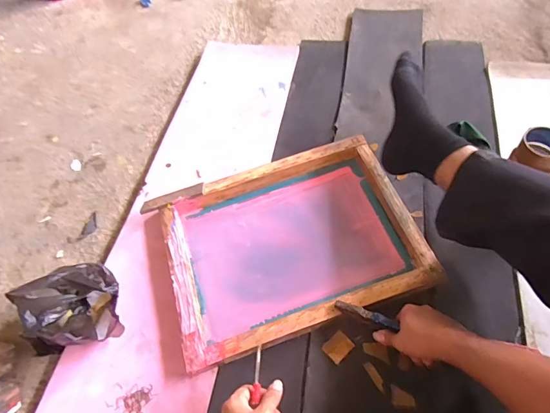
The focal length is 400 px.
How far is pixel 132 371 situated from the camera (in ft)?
2.23

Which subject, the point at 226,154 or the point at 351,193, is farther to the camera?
the point at 226,154

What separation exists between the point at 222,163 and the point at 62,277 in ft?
1.31

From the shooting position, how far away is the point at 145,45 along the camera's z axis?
47.40 inches

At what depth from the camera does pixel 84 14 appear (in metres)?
1.30

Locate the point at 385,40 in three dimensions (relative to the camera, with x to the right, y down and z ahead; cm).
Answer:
(30.4, -45.4, 106.4)

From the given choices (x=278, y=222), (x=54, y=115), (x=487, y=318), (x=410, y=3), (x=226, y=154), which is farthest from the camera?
(x=410, y=3)

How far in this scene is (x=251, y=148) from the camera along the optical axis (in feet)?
3.02

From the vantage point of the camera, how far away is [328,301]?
0.66 m

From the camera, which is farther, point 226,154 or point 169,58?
point 169,58

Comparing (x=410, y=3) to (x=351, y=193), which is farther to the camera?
(x=410, y=3)

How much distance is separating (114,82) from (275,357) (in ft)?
2.87

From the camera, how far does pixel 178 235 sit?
0.78 meters

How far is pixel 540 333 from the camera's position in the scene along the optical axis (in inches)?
24.22

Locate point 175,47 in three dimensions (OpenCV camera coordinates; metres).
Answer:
(-0.291, -0.466, 1.179)

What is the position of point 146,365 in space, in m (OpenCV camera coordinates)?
(-0.216, 0.268, 0.682)

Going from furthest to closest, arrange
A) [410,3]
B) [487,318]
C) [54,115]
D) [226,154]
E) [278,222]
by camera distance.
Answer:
[410,3] → [54,115] → [226,154] → [278,222] → [487,318]

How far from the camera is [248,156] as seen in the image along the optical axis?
2.973ft

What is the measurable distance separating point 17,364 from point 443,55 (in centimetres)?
114.1

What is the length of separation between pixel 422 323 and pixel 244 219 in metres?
0.40

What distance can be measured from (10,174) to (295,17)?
0.88 metres

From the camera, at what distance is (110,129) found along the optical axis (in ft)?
3.34

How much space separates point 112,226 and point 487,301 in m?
0.74
